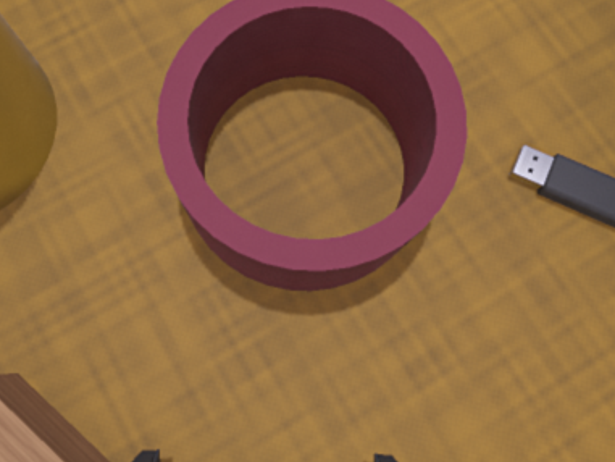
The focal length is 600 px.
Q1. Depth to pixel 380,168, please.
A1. 232 mm

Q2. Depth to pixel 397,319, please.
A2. 220 mm

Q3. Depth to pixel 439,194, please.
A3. 180 mm

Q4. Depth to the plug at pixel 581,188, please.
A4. 225 mm

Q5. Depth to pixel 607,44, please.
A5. 249 mm

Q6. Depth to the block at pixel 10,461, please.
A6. 172 mm

